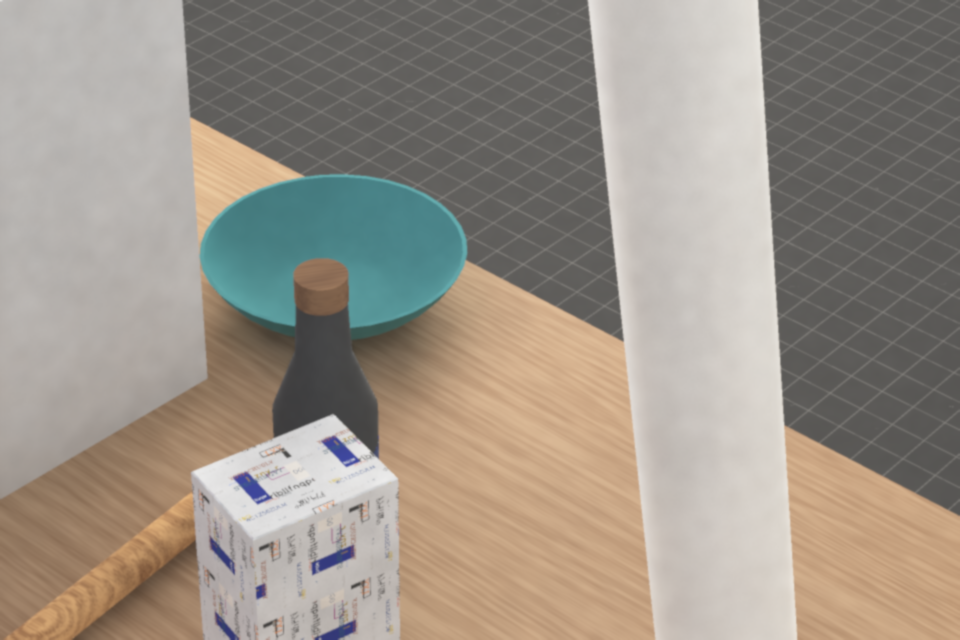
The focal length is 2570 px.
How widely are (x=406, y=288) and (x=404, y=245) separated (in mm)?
40

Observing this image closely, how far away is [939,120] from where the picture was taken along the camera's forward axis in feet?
10.508

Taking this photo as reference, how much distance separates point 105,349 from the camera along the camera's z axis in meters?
1.611

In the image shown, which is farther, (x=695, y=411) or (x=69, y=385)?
(x=69, y=385)

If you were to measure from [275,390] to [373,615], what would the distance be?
325 millimetres

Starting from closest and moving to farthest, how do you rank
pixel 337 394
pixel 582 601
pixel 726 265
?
1. pixel 726 265
2. pixel 337 394
3. pixel 582 601

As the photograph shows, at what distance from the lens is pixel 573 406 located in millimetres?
1679

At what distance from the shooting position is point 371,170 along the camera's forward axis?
3099 millimetres

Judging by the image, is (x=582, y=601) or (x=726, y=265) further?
(x=582, y=601)

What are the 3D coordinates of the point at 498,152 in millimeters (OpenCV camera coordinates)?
(23, -204, 3134)

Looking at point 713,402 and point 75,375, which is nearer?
point 713,402

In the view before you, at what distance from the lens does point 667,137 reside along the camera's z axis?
94.1cm

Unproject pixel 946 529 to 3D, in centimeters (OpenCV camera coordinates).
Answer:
(28.8, 12.9, 158.6)

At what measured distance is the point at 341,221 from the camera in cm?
181.6

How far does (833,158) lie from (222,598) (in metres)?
1.877

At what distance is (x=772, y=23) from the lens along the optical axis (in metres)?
3.390

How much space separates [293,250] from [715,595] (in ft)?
2.572

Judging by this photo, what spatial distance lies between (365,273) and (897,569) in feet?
1.460

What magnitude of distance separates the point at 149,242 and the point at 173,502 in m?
0.162

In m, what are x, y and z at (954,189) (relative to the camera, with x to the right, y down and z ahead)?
(0.569, -0.156, 3.080)

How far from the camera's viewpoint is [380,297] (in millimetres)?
1766

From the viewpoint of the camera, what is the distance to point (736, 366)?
100.4cm

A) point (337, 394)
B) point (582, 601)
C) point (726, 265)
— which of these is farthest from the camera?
point (582, 601)
